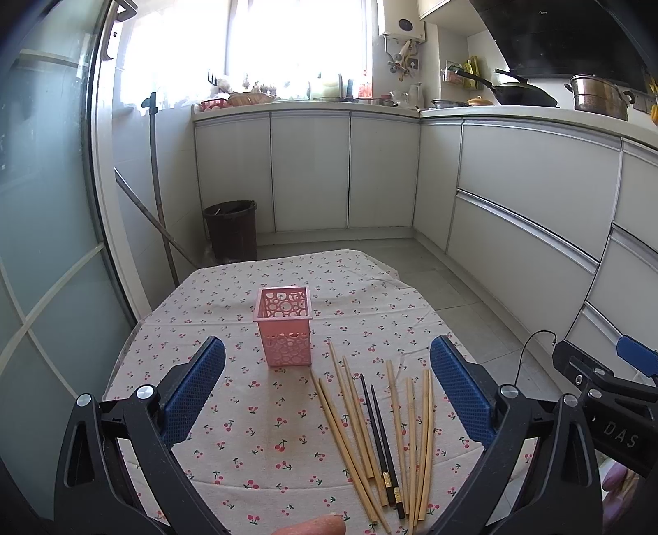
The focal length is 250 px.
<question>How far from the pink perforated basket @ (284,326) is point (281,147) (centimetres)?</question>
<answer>Approximately 108.2 cm.</answer>
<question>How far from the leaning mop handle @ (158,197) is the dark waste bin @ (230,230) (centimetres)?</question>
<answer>Approximately 42.6 cm.</answer>
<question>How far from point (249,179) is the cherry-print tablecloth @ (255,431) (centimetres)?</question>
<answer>Approximately 118.8 cm.</answer>
